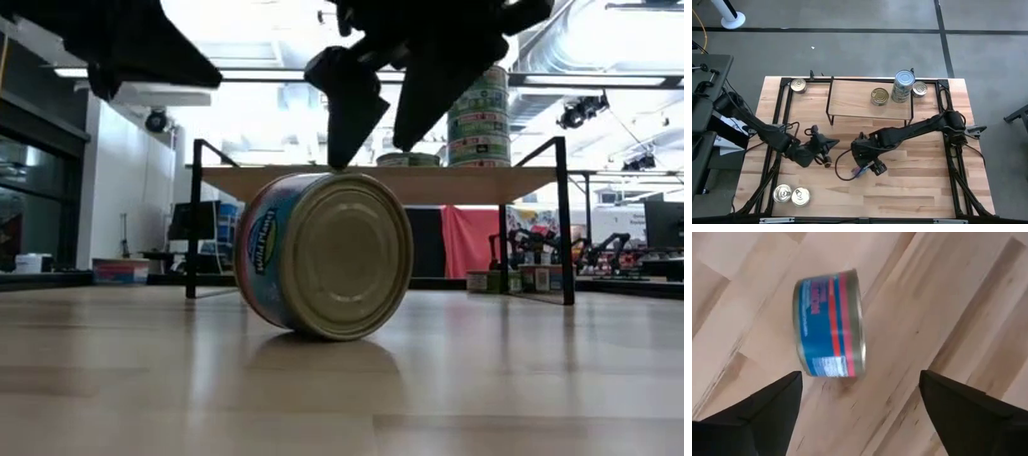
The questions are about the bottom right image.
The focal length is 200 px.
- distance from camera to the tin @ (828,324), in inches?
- The depth is 4.9 inches.
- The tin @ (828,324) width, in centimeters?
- 4.3 centimeters or so.
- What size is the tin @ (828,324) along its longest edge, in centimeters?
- Maybe 7.0 centimeters.
